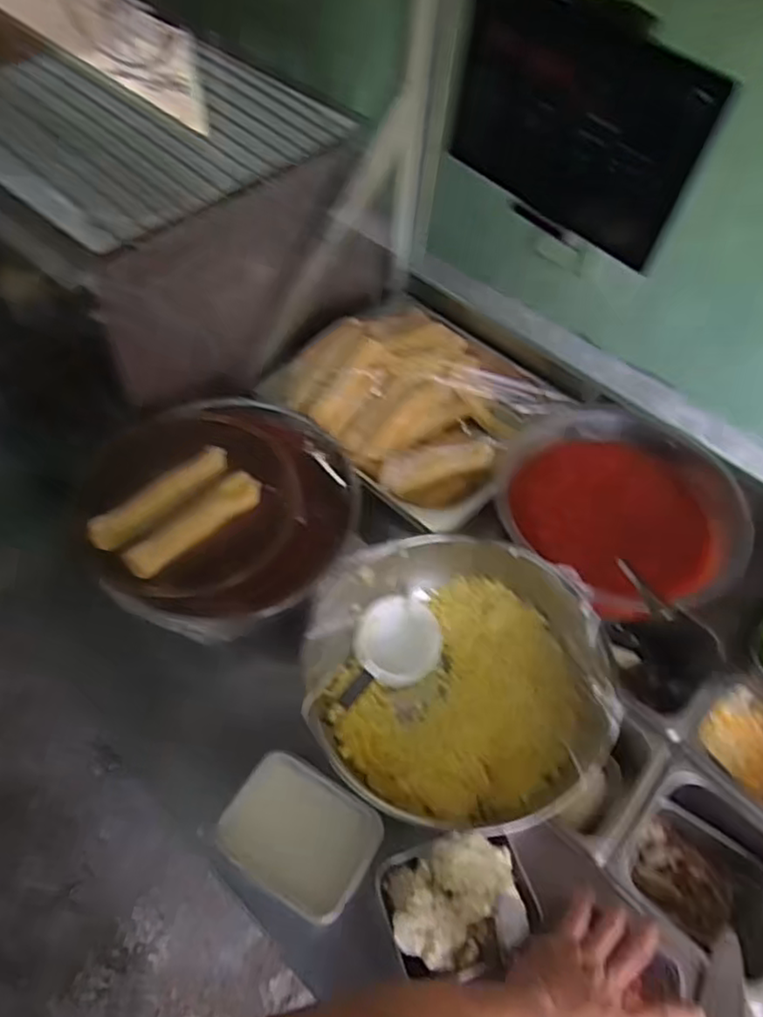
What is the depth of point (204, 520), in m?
0.714
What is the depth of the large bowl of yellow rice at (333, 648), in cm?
70.2
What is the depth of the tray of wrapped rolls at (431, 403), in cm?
93.0
